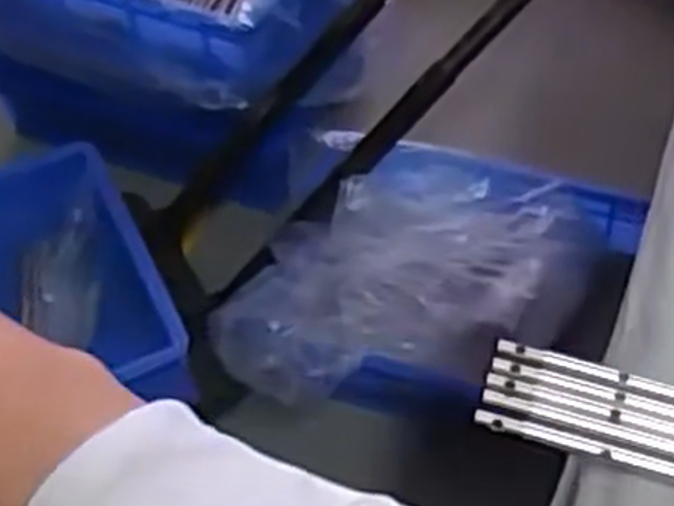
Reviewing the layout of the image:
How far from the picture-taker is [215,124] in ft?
4.200

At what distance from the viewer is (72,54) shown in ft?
3.854

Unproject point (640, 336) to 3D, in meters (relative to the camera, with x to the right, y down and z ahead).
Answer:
(0.105, 0.029, 0.358)

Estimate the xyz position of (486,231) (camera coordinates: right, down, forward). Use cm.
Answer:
(16.2, -2.4, 113.0)

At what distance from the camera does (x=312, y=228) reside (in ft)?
3.403

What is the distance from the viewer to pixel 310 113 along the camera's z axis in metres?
1.247

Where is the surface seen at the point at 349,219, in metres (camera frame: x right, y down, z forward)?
(0.015, -0.035, 1.084)

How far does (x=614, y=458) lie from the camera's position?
328 millimetres

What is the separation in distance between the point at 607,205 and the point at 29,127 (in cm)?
70.8

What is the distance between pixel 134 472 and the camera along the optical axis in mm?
289

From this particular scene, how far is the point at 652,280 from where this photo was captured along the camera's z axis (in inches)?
14.53

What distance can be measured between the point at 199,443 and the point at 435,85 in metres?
0.778

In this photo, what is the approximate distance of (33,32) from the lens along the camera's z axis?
117.3 centimetres

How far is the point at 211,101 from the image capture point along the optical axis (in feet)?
3.753
